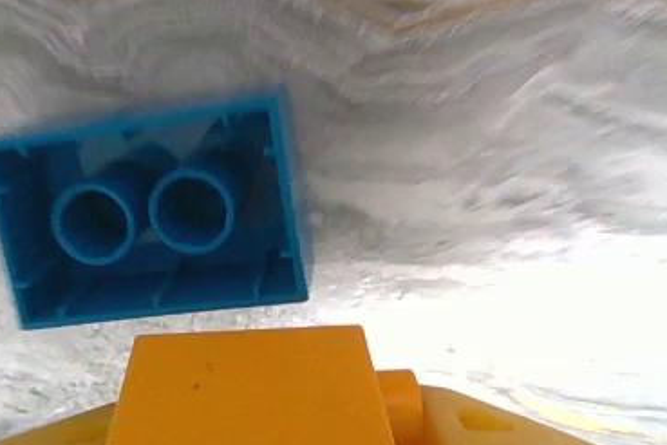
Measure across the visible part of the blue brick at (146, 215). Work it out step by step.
Actual span ~ 3.5 cm
Endpoints: (131, 110), (161, 313)
Apparent span = sqrt((161 - 131)**2 + (313 - 110)**2) = 205 px
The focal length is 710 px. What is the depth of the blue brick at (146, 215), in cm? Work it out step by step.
Distance = focal length * actual span / apparent span = 710 * 3.5 / 205 = 12.1 cm
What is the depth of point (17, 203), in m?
0.121
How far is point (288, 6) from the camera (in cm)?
12.0
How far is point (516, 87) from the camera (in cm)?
11.9
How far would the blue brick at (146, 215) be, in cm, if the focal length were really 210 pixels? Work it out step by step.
Distance = focal length * actual span / apparent span = 210 * 3.5 / 205 = 3.6 cm
